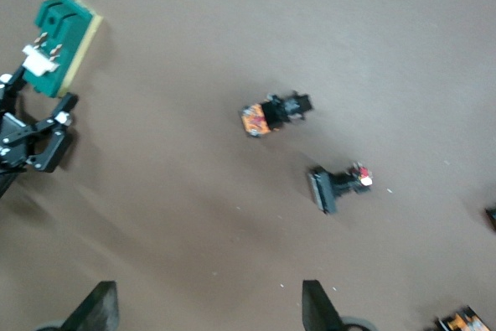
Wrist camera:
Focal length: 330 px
> Give me the fingertip distance to the switch at (x=60, y=38). Use a full sentence.
The distance separating the switch at (x=60, y=38) from the fingertips is 35.2 cm.
